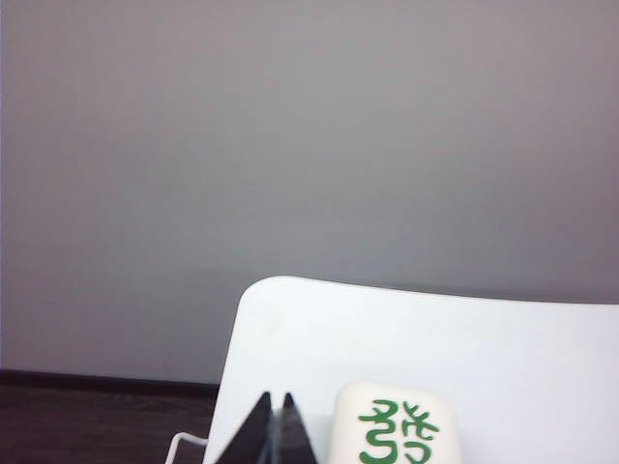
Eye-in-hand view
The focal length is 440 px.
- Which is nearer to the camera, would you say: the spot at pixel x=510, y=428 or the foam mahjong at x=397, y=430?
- the foam mahjong at x=397, y=430
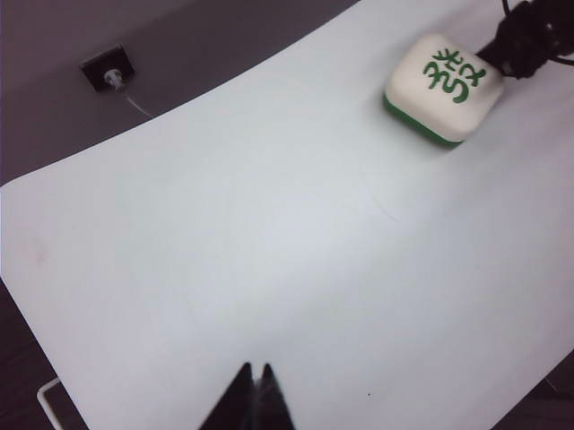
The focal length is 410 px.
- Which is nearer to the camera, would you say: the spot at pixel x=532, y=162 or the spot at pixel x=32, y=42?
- the spot at pixel x=532, y=162
